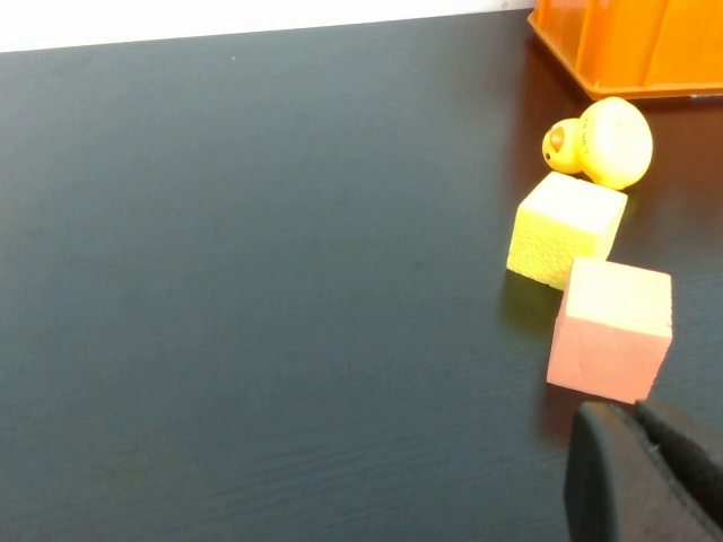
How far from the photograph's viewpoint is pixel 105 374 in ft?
0.83

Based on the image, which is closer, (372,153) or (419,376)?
(419,376)

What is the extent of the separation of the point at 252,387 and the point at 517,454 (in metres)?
0.10

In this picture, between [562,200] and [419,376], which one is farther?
[562,200]

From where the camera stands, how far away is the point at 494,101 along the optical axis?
418 mm

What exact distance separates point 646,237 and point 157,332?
8.64 inches

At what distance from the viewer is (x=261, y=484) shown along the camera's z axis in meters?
0.22

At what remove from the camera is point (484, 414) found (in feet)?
0.78

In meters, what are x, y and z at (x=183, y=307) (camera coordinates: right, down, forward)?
(-0.074, 0.014, 0.281)

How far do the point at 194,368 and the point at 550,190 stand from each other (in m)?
0.16

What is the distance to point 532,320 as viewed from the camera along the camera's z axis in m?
0.27

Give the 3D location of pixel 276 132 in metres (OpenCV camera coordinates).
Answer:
(-0.050, -0.082, 0.392)

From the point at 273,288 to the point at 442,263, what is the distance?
0.07m

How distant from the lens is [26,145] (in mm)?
385

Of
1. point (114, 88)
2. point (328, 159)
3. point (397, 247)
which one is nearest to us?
point (397, 247)

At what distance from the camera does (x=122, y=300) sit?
28.4cm

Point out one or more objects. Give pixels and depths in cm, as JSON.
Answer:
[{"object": "orange cube", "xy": [611, 328], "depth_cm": 22.5}]

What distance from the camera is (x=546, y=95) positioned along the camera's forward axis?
0.42m
